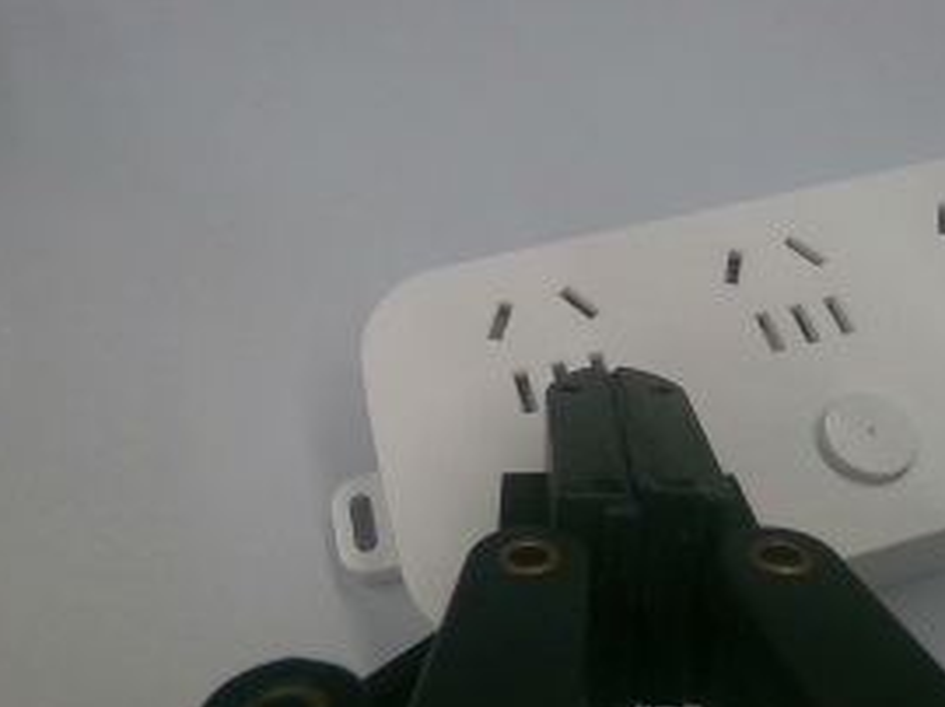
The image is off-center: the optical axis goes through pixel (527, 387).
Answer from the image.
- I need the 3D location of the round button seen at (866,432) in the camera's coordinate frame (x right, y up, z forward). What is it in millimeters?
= [52, -7, 116]
